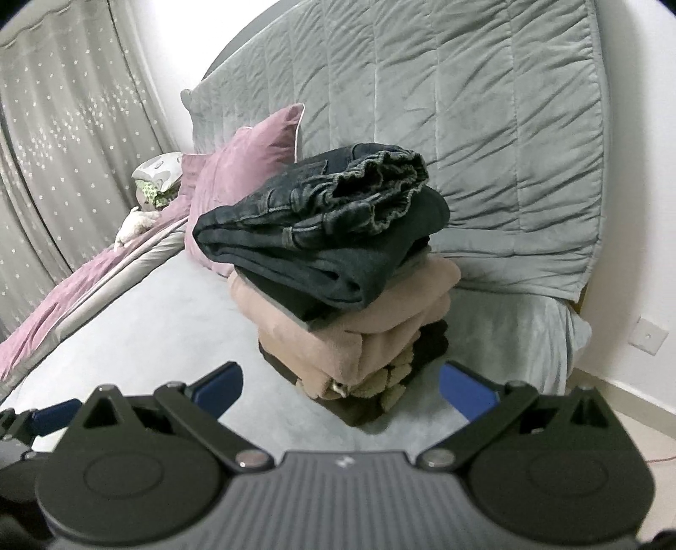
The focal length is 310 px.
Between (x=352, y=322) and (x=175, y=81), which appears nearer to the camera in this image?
(x=352, y=322)

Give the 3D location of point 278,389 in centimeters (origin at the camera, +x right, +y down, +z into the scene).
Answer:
(-10.5, 15.4, 48.0)

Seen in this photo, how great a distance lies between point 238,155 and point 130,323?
622 millimetres

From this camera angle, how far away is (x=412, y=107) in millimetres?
436

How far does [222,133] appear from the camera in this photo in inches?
42.23

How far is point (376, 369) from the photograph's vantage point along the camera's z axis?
32.0 cm

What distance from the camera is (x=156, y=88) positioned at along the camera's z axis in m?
1.76

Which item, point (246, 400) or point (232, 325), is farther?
point (232, 325)

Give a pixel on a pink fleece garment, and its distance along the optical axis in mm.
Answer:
[338,334], 276 mm

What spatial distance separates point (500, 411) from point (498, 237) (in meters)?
0.42

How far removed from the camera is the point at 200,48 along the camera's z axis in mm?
1160

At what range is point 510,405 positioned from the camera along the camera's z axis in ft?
0.24

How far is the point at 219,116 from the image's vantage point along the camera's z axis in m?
1.04

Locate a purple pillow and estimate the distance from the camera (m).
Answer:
[245,178], 0.500 m

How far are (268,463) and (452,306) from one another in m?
0.46

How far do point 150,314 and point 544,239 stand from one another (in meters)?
0.94

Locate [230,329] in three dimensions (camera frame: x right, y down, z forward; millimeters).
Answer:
(-239, 77, 627)

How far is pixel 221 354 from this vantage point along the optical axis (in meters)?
0.58

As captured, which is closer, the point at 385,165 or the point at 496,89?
the point at 385,165
